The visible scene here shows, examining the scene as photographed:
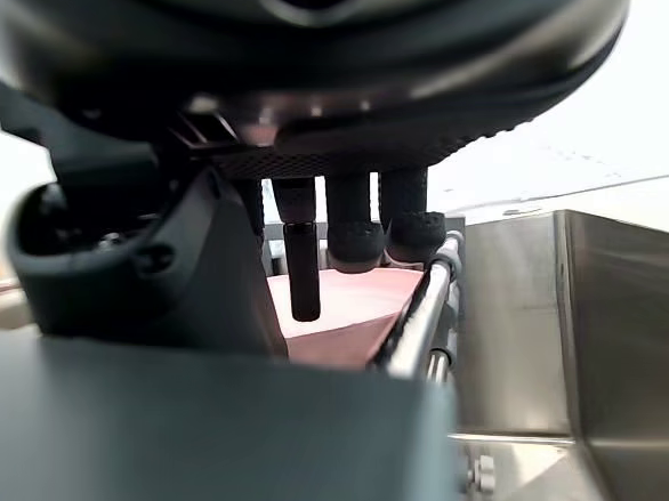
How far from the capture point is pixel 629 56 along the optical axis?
1.141 feet

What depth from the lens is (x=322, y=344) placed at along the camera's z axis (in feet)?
0.456

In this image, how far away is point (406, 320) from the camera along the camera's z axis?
0.078 metres

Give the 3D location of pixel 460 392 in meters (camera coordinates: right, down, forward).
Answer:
(0.110, 0.124, 0.298)

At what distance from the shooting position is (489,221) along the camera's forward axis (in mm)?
271

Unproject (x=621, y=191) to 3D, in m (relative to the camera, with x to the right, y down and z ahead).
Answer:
(0.285, -0.059, 0.341)

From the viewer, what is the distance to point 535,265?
0.857 feet

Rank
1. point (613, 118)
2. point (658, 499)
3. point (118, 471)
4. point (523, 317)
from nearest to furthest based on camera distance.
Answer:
point (118, 471) → point (658, 499) → point (523, 317) → point (613, 118)

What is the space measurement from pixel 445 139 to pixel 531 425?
30.7 cm

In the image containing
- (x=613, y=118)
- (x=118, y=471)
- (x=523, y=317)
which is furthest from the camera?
(x=613, y=118)

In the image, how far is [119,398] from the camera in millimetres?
39

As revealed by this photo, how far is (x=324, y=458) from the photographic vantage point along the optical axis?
35 mm

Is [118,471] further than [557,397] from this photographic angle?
No

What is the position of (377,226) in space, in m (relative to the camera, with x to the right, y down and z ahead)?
(0.016, -0.009, 0.125)

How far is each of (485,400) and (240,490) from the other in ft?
1.026

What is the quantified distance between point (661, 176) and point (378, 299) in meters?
0.376

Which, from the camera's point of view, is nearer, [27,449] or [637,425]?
[27,449]

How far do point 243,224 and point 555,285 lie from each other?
0.270 meters

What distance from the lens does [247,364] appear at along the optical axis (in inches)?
1.75

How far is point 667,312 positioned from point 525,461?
154mm

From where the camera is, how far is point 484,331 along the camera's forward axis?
0.281 meters

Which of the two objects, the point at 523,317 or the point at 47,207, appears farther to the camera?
the point at 523,317
